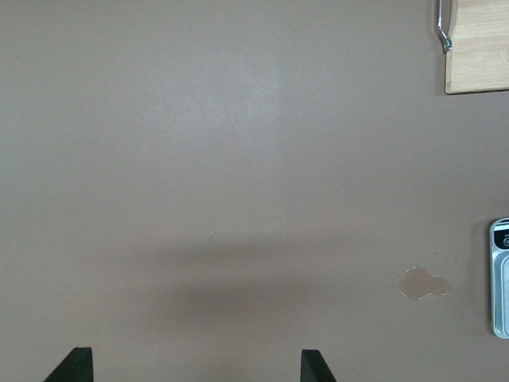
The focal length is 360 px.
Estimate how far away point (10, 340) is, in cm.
65.1
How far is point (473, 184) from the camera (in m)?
0.563
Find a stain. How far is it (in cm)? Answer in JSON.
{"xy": [425, 284], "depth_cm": 59.4}
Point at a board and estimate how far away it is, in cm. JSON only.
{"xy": [479, 46], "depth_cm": 52.5}
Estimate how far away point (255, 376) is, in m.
0.637
